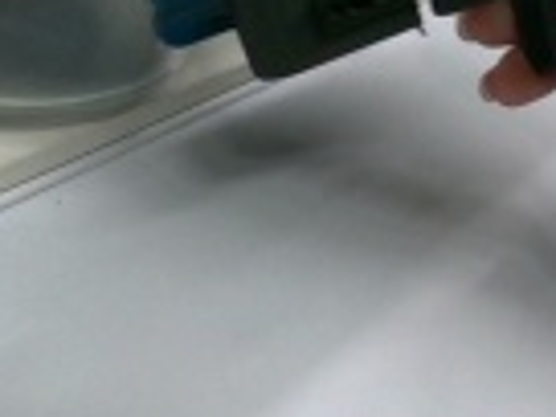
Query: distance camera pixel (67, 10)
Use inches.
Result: 8.7
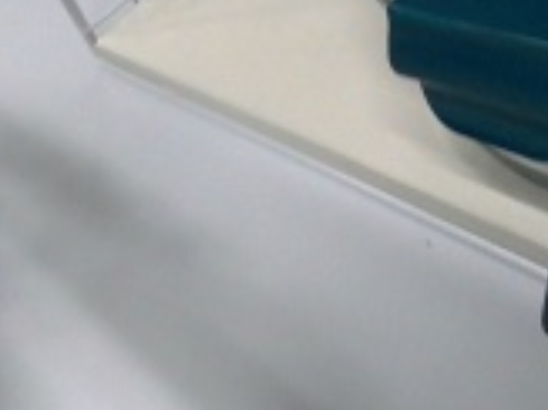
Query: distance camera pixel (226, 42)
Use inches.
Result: 11.4
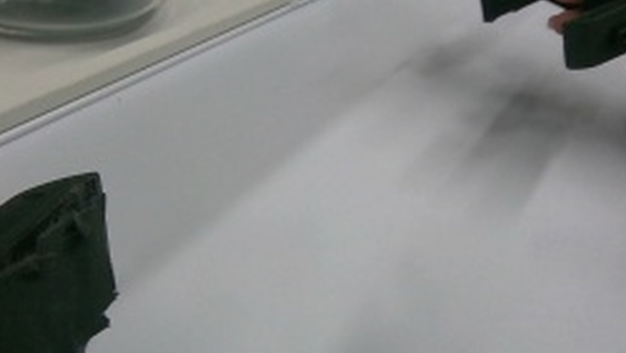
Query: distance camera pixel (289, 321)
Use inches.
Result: 7.6
